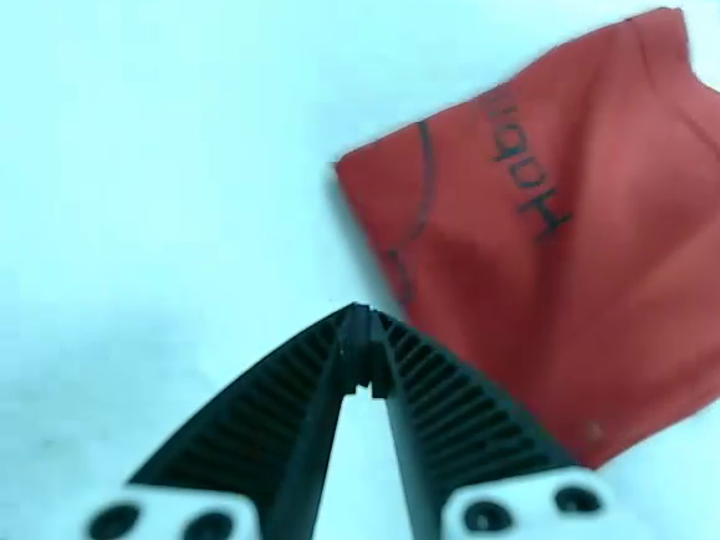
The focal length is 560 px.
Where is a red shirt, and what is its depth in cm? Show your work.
Position in the image: (585, 255)
Endpoints: (520, 72), (693, 412)
Span in pixels = sqrt((693 - 520)**2 + (412 - 72)**2) = 381 px
Actual span ~ 14.2 cm
Distance from the camera = focal length * actual span / span in pixels = 560 * 14.2 / 381 = 20.9 cm
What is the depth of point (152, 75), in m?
0.243
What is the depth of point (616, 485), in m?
0.208
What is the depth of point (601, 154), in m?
0.214
